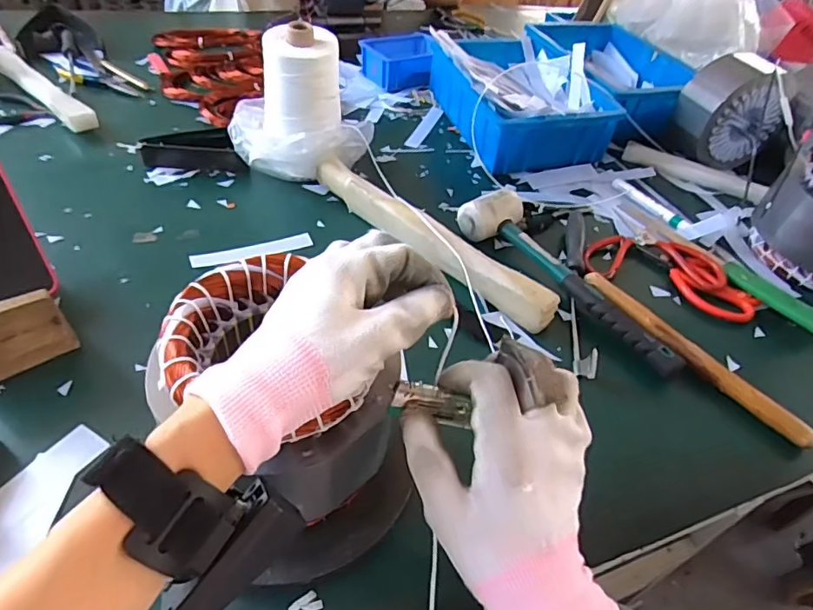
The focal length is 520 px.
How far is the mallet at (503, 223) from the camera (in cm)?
56.5
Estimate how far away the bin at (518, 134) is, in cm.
80.6
